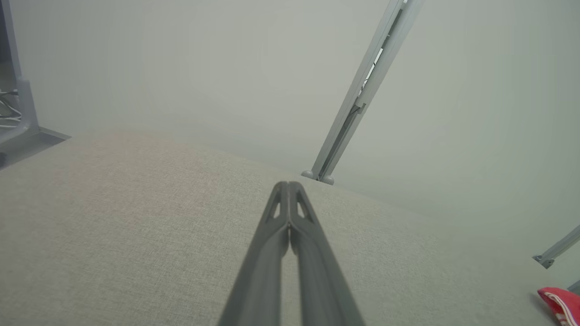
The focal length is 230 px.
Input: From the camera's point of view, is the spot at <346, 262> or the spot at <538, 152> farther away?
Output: the spot at <538, 152>
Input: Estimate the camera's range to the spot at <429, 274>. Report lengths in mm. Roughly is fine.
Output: about 325mm
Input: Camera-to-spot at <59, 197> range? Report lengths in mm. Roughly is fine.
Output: about 250mm
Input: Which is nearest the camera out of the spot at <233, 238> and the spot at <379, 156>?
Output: the spot at <233, 238>
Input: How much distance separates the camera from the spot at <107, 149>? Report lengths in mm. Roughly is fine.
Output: about 354mm
